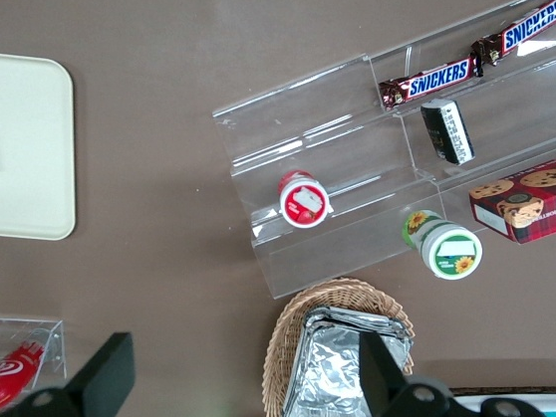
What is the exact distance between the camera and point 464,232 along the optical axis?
1.176ft

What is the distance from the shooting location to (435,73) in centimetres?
48.7

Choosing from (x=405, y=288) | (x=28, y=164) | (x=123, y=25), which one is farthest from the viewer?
(x=405, y=288)

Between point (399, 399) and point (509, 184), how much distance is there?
39.4 centimetres

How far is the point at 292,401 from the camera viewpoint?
1.890 ft

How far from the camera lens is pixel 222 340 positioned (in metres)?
0.654

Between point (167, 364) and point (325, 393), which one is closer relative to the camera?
point (325, 393)

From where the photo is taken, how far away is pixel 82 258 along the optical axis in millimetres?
611

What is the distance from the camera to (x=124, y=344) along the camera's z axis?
0.129 meters

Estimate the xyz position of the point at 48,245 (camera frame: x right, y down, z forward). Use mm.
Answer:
(-350, 56, 605)

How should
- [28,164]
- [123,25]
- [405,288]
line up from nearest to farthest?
[123,25], [28,164], [405,288]

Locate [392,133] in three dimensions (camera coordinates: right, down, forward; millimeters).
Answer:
(165, -109, 572)

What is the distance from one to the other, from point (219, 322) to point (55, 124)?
386 millimetres

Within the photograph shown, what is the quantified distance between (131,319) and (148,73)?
0.385 metres

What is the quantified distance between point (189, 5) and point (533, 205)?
0.467m

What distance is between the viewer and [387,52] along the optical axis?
54.4 centimetres

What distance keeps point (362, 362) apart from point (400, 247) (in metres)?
0.379

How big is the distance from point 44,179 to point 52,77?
0.147 m

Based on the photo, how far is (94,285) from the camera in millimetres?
624

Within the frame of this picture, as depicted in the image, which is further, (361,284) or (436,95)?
(361,284)

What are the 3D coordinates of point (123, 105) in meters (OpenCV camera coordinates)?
(-0.218, -0.144, 0.552)

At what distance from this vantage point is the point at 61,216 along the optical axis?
590mm

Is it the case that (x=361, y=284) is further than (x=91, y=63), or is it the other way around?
(x=361, y=284)
